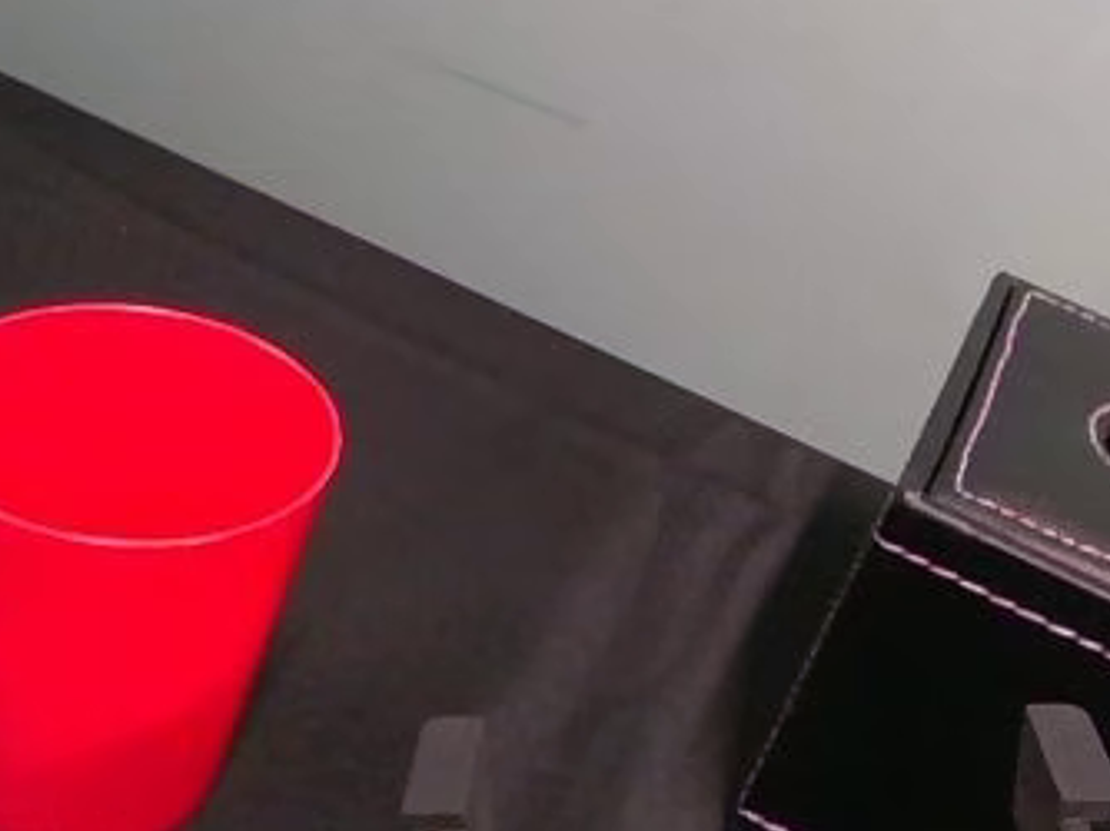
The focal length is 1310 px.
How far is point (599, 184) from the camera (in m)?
0.730
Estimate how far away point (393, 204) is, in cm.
77.6
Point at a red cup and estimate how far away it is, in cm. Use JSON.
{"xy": [121, 570], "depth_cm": 18.1}
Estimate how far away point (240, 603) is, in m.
0.199
